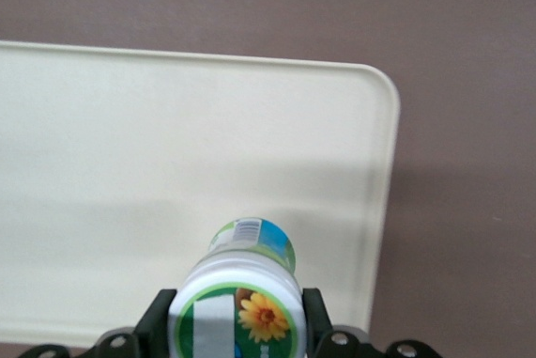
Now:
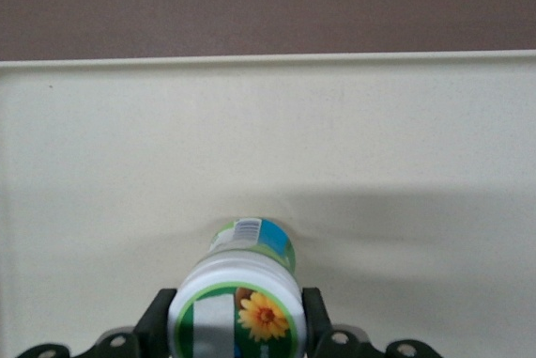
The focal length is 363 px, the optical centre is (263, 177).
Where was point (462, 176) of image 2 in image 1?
[297, 146]
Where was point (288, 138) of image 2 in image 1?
[176, 111]
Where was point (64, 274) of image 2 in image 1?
[7, 203]
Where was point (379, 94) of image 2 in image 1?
[241, 83]
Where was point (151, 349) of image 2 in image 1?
on the gripper
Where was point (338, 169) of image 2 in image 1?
[211, 136]
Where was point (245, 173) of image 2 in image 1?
[144, 135]
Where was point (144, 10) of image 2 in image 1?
[68, 5]
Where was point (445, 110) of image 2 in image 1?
[287, 98]
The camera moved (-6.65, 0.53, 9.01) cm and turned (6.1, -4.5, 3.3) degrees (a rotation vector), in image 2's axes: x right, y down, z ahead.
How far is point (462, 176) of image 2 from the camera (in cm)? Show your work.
In image 1: (297, 146)
Lens distortion: small
With the camera's turn undone = (297, 146) rotated by (-6.1, 4.5, -3.3) degrees = (325, 182)
Disparity in x = 325 − 462 = -137 px
Pixels from centre = 325 − 263 = 62 px
Depth = (focal length × move right − pixels from centre × move ahead) ÷ disparity = (363 × (-6.65) − 62 × 9.01) ÷ (-137) = (-2413.95 − 558.62) ÷ (-137) = -2972.57 ÷ (-137) = 21.7 cm
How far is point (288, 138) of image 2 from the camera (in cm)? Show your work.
In image 1: (176, 111)
Lens distortion: small
With the camera's turn undone = (176, 111) rotated by (-6.1, 4.5, -3.3) degrees = (204, 155)
Disparity in x = 204 − 288 = -84 px
Pixels from centre = 204 − 263 = -59 px
Depth = (focal length × move right − pixels from centre × move ahead) ÷ disparity = (363 × (-6.65) − (-59) × 9.01) ÷ (-84) = (-2413.95 − (-531.59)) ÷ (-84) = -1882.36 ÷ (-84) = 22.4 cm
